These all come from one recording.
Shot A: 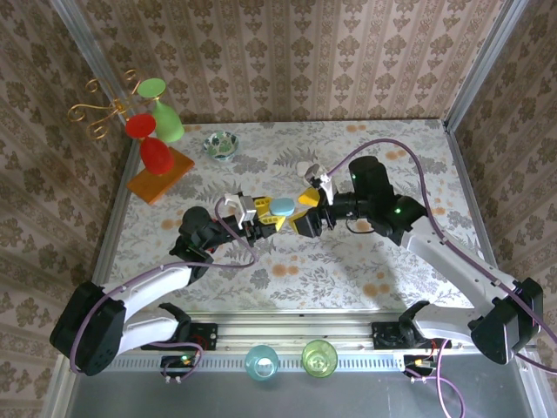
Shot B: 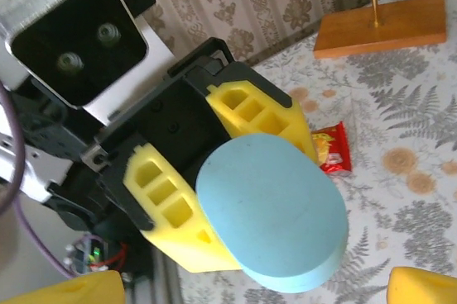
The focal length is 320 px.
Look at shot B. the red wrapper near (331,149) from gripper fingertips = 36 centimetres
